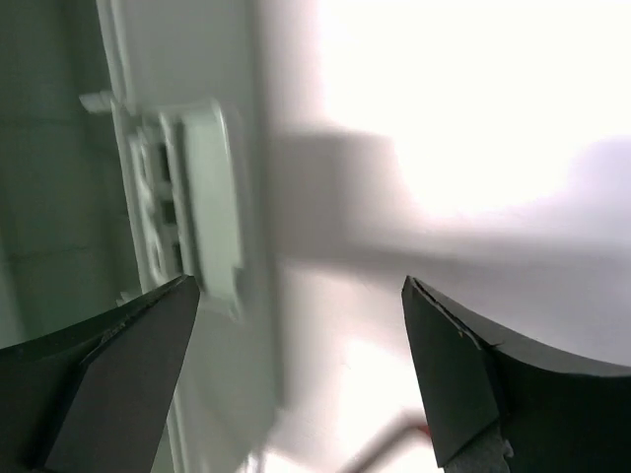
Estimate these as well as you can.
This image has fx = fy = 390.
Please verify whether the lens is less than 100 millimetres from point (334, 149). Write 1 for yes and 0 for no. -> 0
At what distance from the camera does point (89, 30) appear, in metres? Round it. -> about 0.32 metres
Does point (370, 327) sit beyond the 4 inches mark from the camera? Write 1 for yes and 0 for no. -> 1
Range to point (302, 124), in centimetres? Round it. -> about 24 centimetres
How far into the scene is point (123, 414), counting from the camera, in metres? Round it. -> about 0.09 metres
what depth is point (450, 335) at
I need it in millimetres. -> about 99 millimetres
